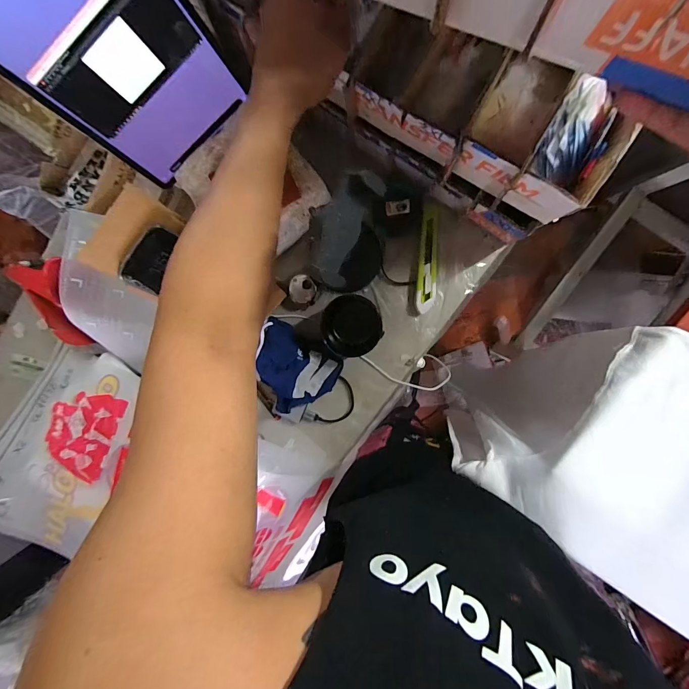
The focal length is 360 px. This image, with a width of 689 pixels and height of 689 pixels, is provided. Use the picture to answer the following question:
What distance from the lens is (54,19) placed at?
297 mm

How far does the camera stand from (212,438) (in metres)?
0.222

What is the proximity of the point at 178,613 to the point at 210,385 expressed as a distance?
0.426 ft

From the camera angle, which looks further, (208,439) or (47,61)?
(47,61)

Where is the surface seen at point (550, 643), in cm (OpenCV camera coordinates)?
(12.5, 18.1, 21.6)

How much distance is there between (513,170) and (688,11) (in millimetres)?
189

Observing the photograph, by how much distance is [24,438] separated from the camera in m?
0.559

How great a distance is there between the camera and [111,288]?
517mm

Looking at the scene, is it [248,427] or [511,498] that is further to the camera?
[511,498]

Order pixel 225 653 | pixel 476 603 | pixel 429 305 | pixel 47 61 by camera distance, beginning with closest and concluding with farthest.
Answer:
1. pixel 225 653
2. pixel 476 603
3. pixel 47 61
4. pixel 429 305

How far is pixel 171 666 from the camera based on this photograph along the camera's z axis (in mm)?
140

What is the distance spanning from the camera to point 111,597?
153mm

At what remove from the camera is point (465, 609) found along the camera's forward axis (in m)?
0.213

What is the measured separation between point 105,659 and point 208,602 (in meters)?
0.039

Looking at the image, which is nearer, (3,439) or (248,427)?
(248,427)

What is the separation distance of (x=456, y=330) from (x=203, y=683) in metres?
1.235

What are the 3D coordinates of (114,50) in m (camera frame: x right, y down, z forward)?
(-0.211, -0.270, 0.329)

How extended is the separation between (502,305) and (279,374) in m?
1.013

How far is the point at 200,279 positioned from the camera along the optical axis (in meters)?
0.274

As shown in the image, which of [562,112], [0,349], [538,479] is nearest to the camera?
[562,112]

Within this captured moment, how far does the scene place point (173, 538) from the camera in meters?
0.175

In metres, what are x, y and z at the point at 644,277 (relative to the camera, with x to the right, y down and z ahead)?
(0.931, -0.209, 1.108)

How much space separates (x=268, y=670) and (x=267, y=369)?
0.393 m
